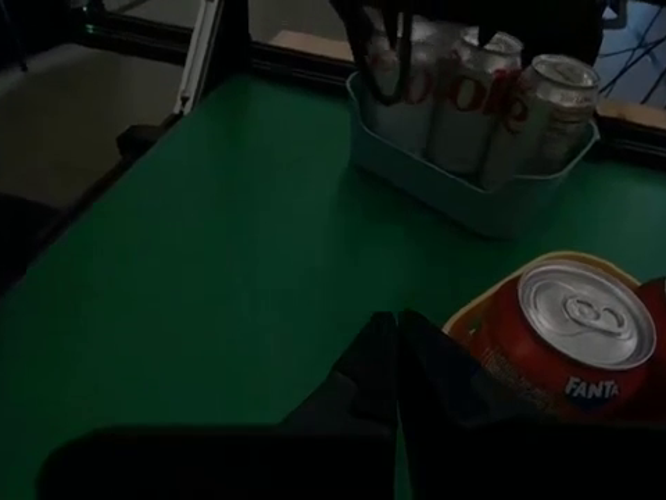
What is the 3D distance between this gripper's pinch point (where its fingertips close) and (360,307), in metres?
0.217

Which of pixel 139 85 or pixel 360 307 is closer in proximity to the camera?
pixel 360 307

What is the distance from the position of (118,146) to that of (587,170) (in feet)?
1.628

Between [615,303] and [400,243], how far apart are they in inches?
8.14

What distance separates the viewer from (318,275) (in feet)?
1.124

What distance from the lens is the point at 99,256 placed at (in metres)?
0.334

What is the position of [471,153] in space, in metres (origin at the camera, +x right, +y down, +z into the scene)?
(0.128, -0.089, 0.415)

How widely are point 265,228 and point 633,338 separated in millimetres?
271

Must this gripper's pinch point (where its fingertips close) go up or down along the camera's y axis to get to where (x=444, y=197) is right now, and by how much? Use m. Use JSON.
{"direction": "up", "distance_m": 0.064}

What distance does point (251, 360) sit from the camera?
28.6 centimetres

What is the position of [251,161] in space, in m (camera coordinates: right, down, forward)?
(-0.078, -0.085, 0.438)

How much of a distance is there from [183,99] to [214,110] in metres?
0.034

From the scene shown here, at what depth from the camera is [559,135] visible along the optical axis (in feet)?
1.157

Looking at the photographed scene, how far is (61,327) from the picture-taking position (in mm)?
289

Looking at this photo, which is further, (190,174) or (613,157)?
(613,157)

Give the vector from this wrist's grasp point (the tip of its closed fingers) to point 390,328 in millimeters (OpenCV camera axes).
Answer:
(-1, -3, -17)

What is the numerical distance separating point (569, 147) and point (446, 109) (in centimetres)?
10.7

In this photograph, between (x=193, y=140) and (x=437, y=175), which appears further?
(x=193, y=140)

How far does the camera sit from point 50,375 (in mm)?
265

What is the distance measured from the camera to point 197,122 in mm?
477

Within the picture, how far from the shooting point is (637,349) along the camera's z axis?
0.166 metres

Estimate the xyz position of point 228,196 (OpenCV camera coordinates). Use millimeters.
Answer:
(-91, -47, 397)

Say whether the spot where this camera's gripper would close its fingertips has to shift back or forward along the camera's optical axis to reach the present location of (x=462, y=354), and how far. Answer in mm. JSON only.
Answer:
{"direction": "back", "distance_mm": 30}

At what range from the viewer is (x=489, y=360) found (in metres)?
0.187

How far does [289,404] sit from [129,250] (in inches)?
6.82

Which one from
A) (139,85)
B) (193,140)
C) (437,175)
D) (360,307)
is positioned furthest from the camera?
(139,85)

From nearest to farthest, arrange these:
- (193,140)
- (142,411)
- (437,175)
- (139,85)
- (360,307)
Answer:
(142,411) → (360,307) → (437,175) → (193,140) → (139,85)
